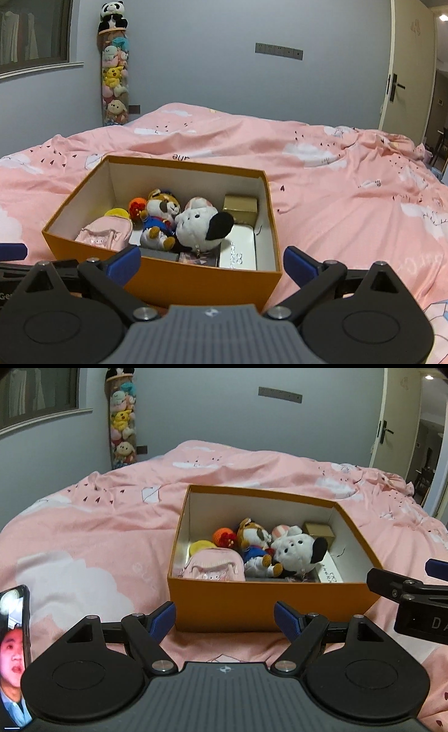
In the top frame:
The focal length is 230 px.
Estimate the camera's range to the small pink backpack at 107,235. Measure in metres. 0.290
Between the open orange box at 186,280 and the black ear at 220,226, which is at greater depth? black ear
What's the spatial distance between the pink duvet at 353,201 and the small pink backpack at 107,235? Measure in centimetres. 41.2
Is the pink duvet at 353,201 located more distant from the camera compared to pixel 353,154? no
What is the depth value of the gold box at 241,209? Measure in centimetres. 37.6
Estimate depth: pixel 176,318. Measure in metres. 0.052
